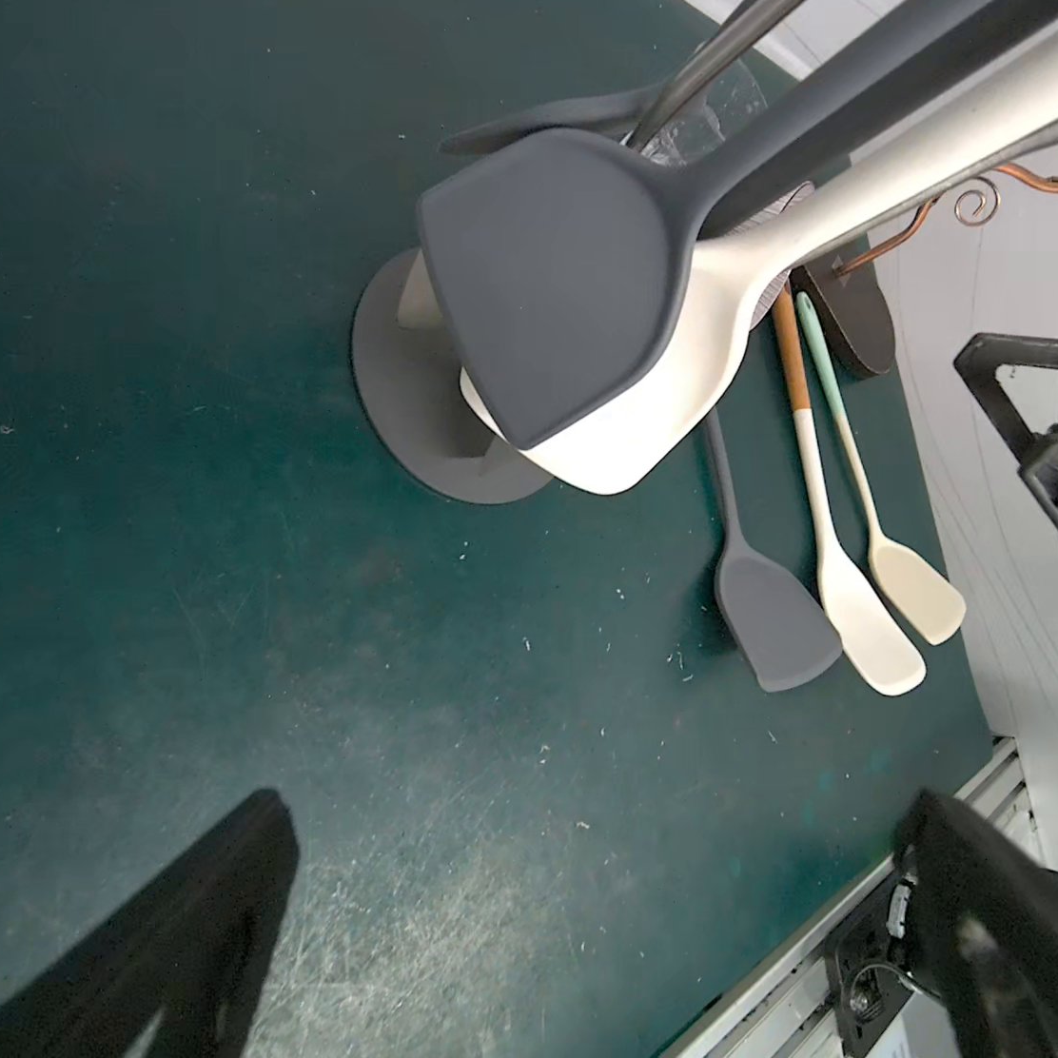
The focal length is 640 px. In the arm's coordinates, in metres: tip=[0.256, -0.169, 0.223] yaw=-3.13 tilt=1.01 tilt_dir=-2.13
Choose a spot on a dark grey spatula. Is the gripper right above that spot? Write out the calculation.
Dark grey spatula: at (773, 616)
Where the gripper would land: (252, 750)
Gap right in the image ≈ 0.304 m
Gap up in the image ≈ 0.065 m
Image right, in the arm's axes = (cos(yaw), sin(yaw)) = (cos(-3.13), sin(-3.13)) = (-1.000, -0.012)
Image up, in the arm's axes = (-sin(yaw), cos(yaw)) = (0.012, -1.000)
Move = gap right × image right + gap up × image up = 0.304 × (-1.000, -0.012) + 0.065 × (0.012, -1.000) = (-0.303, -0.069) m
New position = tip + move = (0.256, -0.169) + (-0.303, -0.069) = (-0.047, -0.238) m
Distance to move = √((-0.303)² + (-0.069)²) = 0.311 m
Lined up (within 0.02 m)? 0.311 ≥ 0.02, so no
